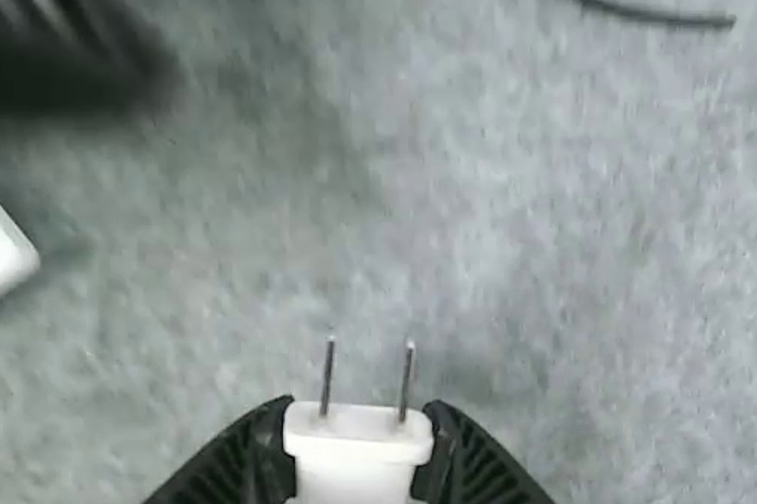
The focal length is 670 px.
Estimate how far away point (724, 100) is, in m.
0.24
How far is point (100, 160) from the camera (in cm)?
18.2
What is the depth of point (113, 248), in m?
0.18
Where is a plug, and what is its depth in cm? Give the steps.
Position in the image: (356, 452)
Opposite edges: (297, 485), (426, 461)
Size in pixels = sqrt((426 - 297)**2 + (485 - 461)**2) = 131 px
Actual size ~ 2.3 cm
Distance from the camera = focal length * actual size / size in pixels = 670 * 2.3 / 131 = 11.8 cm
